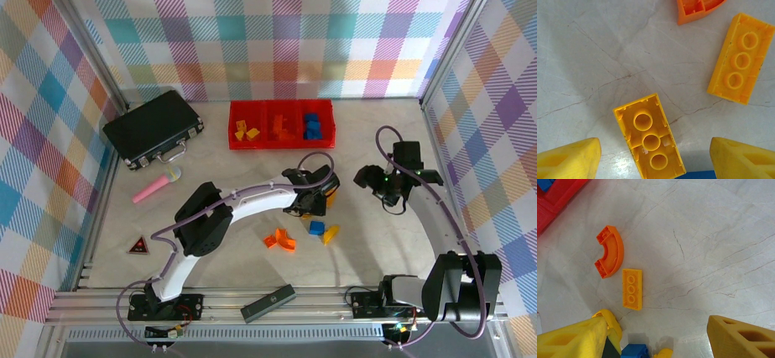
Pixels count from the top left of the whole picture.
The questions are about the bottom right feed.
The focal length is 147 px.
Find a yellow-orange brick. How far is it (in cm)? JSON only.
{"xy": [632, 289], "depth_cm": 23.6}
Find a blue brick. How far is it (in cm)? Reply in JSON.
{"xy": [634, 351], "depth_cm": 23.4}
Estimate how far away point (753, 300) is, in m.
0.169
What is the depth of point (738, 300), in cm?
17.6
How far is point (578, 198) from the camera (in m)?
0.275
